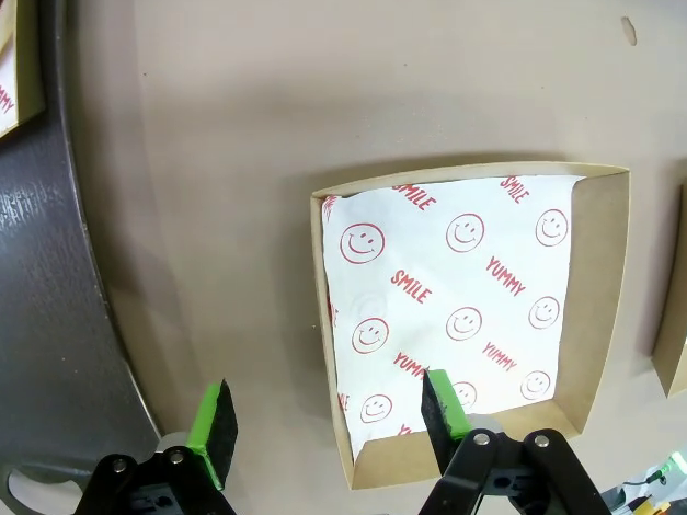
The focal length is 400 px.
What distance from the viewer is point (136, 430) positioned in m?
0.183

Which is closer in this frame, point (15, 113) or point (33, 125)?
point (15, 113)

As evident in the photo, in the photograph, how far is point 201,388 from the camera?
18.5 cm

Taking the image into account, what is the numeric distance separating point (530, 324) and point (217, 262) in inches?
6.05

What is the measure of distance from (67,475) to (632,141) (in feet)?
1.331

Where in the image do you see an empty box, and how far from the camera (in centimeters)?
(605,290), 16.5 centimeters

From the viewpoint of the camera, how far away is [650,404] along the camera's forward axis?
0.233m

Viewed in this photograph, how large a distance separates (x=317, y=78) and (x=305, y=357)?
4.92 inches

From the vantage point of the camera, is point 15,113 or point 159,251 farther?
point 159,251

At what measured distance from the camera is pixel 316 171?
0.159m

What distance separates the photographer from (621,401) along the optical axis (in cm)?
22.4

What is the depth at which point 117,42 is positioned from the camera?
133 millimetres

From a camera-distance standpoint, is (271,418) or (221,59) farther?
(271,418)

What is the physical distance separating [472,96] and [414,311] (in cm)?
9.8

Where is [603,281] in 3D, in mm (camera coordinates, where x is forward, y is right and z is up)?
(164, 126, -11)

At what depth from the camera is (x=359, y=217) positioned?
152 mm

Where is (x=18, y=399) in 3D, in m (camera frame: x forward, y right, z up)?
(0.173, -0.199, -0.086)

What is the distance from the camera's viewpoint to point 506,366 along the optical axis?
190 millimetres
